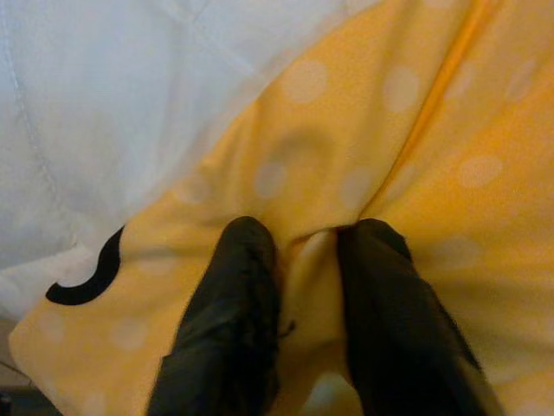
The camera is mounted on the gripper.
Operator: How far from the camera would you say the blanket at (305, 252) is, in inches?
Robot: about 3 in
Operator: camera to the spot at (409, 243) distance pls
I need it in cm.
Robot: about 9 cm
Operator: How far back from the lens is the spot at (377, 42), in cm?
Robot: about 9 cm
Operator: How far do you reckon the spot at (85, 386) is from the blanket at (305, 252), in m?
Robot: about 0.08 m
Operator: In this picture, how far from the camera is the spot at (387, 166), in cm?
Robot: about 9 cm
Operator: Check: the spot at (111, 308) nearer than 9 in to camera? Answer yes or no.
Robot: yes
